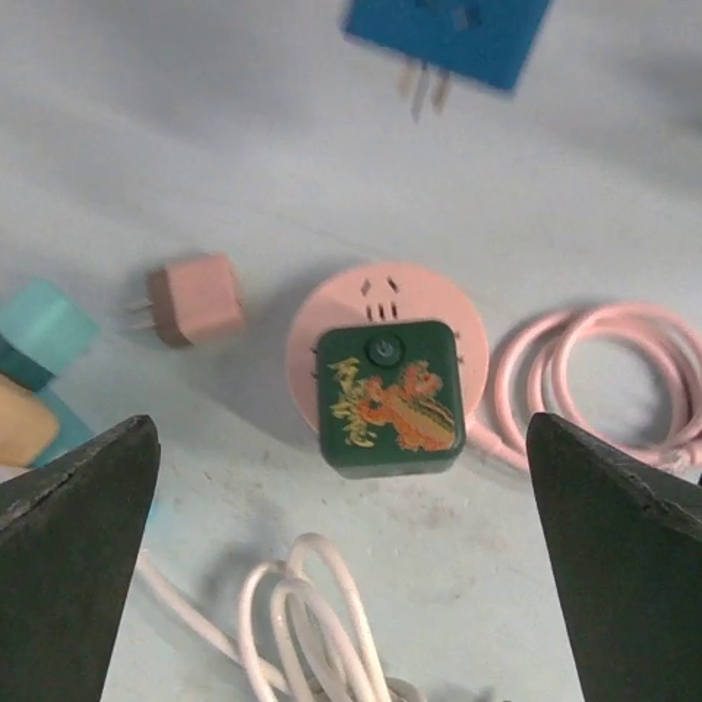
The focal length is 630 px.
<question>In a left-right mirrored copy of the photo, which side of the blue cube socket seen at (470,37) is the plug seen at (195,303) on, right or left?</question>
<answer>right</answer>
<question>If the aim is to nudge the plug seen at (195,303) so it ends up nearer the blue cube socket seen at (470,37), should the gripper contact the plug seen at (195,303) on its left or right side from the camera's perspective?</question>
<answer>left</answer>
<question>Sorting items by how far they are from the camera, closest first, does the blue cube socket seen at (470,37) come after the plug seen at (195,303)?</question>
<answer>no</answer>
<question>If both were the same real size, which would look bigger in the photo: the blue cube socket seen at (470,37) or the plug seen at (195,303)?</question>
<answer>the blue cube socket</answer>
